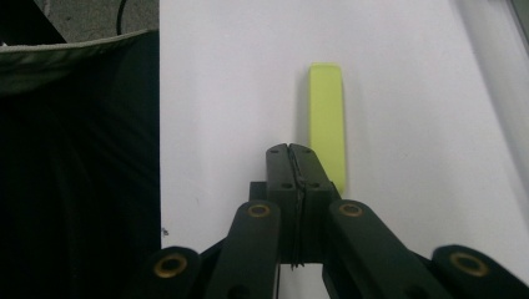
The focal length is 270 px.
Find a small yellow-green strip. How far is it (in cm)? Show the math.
Location: (326, 117)
Edge pixels: (308, 128), (343, 127)
Size in pixels = √((343 - 308)² + (128 - 127)²) = 35 px
True size ≈ 1.4 cm
Distance = focal length × true size / size in pixels = 270 × 1.4 / 35 = 10.8 cm
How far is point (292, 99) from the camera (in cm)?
12.1
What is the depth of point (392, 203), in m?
0.107
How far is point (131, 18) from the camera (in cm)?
93.0
